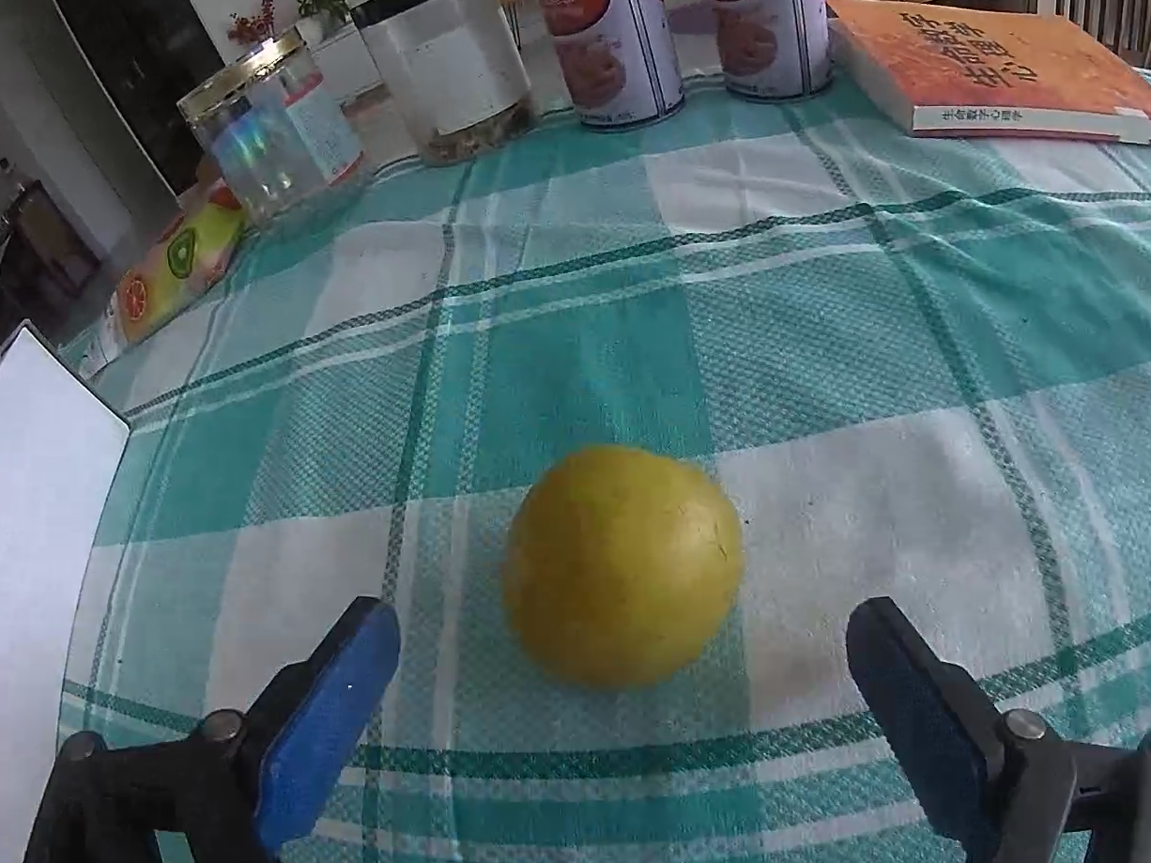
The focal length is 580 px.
Q: To tow the smooth yellow round fruit at <623, 547> over to the orange book, which way should the robot drag it, right or left?
A: right
Q: If a cursor that belongs on the orange book sat on the smooth yellow round fruit at <623, 547> instead, which way would it be off, left or right?
A: left
Q: Would the lens need a shorter focus distance for the smooth yellow round fruit at <623, 547> than for the orange book?
A: yes
Q: Adding atmospheric haze in post, where far objects fade toward gray, which of the orange book or the smooth yellow round fruit at <623, 547> would keep more of its original color?
A: the smooth yellow round fruit
